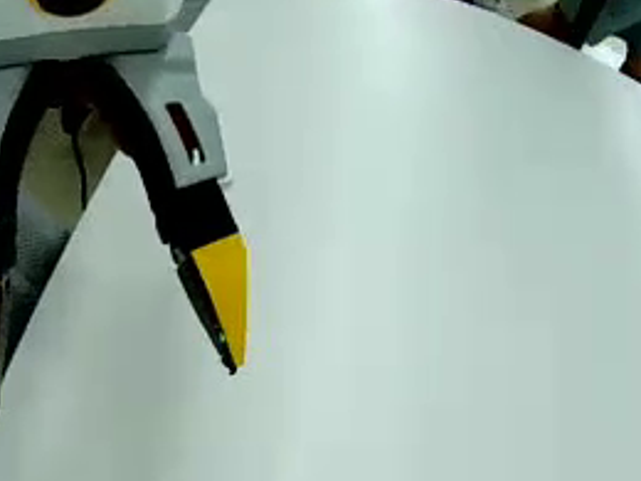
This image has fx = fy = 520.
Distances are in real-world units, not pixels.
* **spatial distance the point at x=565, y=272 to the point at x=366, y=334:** 7.7 inches
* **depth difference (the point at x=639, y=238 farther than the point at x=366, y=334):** 4.7 inches
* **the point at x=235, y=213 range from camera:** 14.7 inches
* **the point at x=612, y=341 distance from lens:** 15.0 inches
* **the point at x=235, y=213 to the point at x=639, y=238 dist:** 15.7 inches
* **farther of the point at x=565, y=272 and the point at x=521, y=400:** the point at x=565, y=272
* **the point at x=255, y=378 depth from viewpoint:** 12.1 inches
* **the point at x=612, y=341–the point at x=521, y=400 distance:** 4.6 inches
